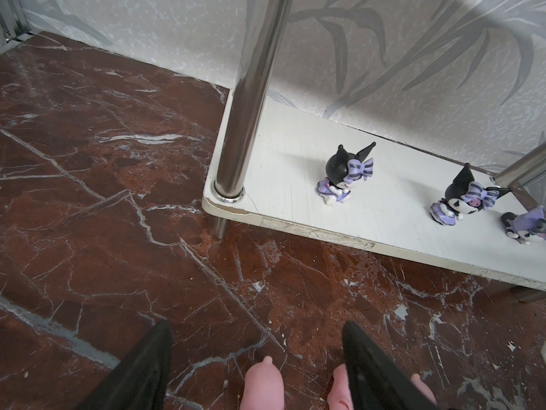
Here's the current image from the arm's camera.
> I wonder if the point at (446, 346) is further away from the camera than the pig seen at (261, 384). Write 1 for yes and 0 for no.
1
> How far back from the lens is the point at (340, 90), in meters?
0.498 meters
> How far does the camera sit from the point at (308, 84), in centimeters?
48.6 centimeters
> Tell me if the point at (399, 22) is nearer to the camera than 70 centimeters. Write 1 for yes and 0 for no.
1
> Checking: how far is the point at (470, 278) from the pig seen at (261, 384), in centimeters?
35.1 centimeters
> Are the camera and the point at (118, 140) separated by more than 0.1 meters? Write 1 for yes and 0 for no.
1
